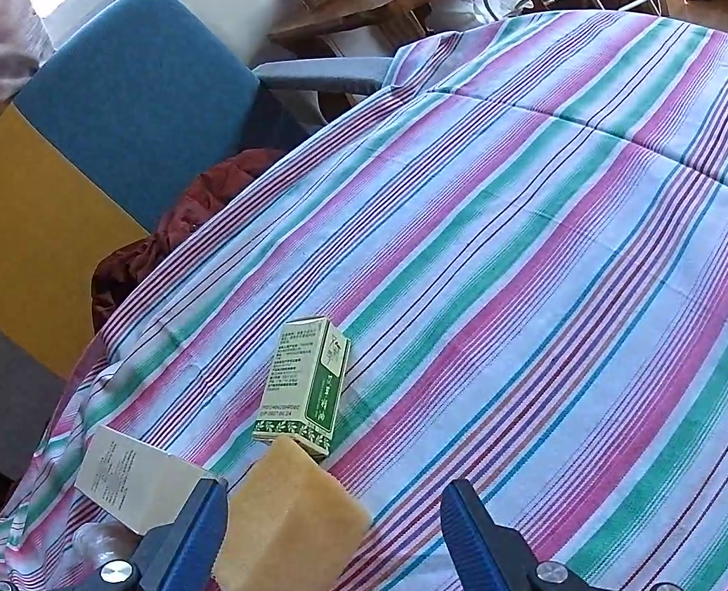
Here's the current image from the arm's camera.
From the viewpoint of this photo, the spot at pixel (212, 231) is 39.6 cm away.
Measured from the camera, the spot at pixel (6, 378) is 71.1 cm away.
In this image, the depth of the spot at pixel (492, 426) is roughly 18.6 cm.
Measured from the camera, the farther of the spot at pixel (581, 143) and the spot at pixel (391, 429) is the spot at pixel (581, 143).
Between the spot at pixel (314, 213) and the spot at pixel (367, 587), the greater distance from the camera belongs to the spot at pixel (314, 213).
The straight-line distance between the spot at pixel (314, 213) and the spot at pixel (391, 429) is 20.8 cm.
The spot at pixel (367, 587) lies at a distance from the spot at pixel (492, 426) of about 9.4 cm.
